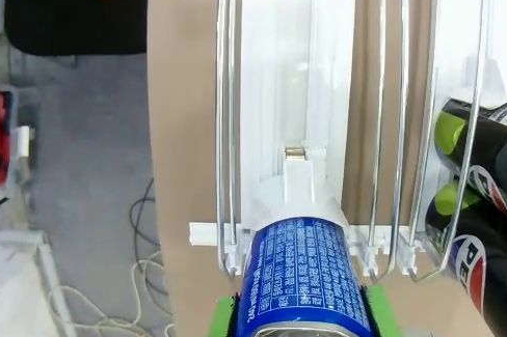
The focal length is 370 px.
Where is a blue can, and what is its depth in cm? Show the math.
Location: (300, 285)
Endpoints: (236, 317), (370, 317)
Apparent size = 370 - 236 = 134 px
Real size ≈ 4.7 cm
Depth = focal length × real size / apparent size = 370 × 4.7 / 134 = 13.0 cm
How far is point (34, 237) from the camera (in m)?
1.256
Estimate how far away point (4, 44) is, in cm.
100.4
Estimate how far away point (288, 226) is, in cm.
16.5
